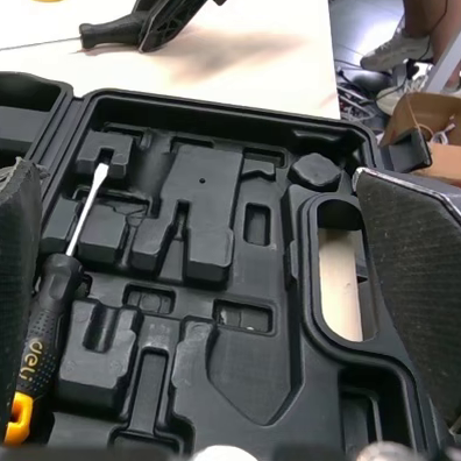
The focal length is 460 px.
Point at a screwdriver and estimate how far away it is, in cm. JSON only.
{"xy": [59, 278], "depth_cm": 21.4}
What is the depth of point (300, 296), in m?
0.214
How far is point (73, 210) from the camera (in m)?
0.245
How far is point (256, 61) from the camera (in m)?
0.385
